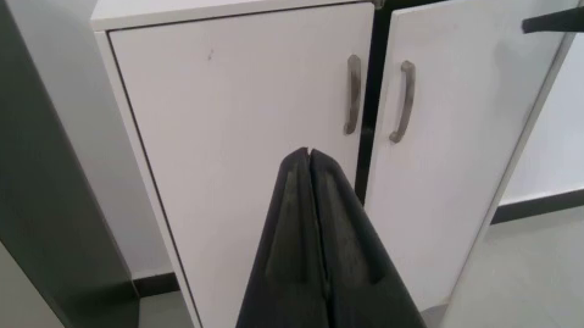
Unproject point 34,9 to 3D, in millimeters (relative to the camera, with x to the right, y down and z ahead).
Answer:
(-361, -217, 549)

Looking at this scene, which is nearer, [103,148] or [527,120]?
[527,120]

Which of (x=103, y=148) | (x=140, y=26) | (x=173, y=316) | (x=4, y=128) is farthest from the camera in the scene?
(x=173, y=316)

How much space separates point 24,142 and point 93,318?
1.050 ft

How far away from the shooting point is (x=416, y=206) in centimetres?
59.3

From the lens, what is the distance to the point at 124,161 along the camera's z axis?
72.6 centimetres

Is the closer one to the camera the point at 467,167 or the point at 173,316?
the point at 467,167

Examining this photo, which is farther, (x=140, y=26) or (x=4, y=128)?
(x=4, y=128)

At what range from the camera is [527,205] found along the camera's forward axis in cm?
112.3

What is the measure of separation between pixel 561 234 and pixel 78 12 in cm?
121.7

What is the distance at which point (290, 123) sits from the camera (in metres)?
0.434

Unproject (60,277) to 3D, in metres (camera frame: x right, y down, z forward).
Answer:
(-0.337, 0.165, 0.557)

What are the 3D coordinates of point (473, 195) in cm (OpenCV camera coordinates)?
(27.6, 4.9, 61.5)

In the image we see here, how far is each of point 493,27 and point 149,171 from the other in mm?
396

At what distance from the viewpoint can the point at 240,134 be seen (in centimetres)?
42.7

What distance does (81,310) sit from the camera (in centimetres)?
60.8

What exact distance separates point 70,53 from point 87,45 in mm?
29

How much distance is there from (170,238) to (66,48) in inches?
13.23

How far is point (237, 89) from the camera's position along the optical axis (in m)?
0.394

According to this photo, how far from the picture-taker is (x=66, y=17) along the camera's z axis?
56.4 centimetres

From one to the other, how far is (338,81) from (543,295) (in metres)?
0.872

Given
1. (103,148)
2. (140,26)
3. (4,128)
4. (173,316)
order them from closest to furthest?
(140,26) < (4,128) < (103,148) < (173,316)

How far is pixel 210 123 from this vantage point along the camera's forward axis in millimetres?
410
